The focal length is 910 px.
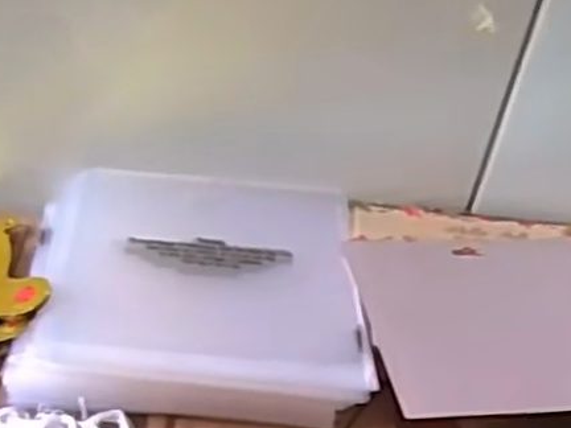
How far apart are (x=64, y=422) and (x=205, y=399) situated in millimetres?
89

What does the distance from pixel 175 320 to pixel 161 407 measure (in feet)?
0.209

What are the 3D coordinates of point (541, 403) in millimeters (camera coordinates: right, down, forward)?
(157, 118, 577)

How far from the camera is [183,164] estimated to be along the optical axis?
2.459 feet

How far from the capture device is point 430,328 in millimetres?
621

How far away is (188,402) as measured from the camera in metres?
0.559

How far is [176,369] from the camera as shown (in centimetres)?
56.3

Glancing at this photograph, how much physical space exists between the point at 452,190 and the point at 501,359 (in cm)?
19.7

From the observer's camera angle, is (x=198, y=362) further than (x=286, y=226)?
No

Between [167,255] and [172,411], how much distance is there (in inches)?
5.01

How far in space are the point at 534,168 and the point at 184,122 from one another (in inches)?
11.77

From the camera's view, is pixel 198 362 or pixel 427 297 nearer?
pixel 198 362

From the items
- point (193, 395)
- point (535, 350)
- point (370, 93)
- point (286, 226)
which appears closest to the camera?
point (193, 395)

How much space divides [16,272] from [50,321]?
0.078 m

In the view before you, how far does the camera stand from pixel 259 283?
2.079 feet

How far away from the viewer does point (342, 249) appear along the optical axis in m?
0.673

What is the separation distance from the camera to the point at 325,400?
1.832 feet

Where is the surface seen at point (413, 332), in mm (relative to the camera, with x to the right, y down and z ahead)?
(84, 79, 612)

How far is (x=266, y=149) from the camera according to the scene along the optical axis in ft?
2.487

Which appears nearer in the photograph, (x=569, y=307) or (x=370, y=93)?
(x=569, y=307)

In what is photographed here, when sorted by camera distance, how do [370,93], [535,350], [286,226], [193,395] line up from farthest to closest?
1. [370,93]
2. [286,226]
3. [535,350]
4. [193,395]

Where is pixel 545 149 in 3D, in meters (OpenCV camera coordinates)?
(0.215, -0.051, 0.804)

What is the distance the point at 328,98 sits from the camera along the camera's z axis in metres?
0.764
